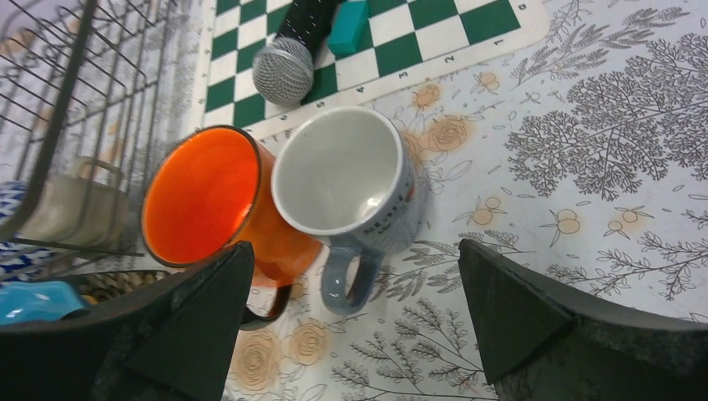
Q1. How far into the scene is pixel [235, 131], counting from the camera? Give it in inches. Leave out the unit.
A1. 8

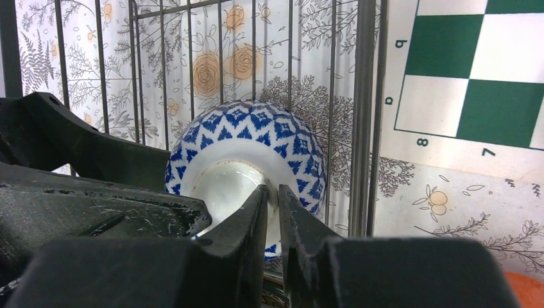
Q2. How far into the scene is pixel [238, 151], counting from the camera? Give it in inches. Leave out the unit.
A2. 6

